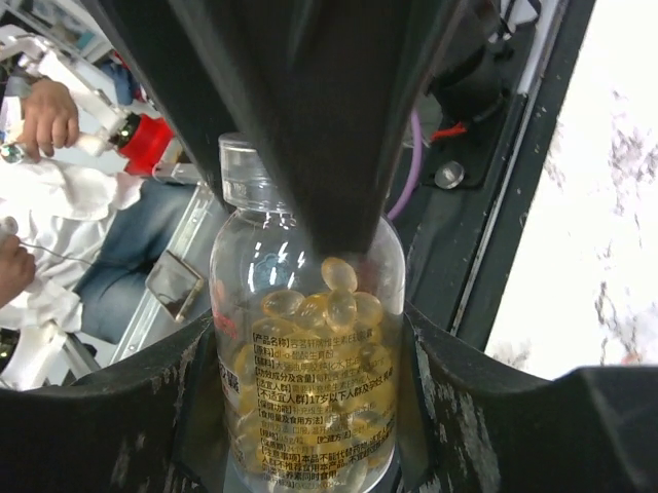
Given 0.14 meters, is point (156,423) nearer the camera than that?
yes
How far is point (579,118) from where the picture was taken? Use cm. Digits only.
34.9
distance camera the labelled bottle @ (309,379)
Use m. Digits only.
0.089
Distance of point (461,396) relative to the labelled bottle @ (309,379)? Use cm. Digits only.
3.6
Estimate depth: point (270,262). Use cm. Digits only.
8.6
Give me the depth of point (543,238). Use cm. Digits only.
32.7
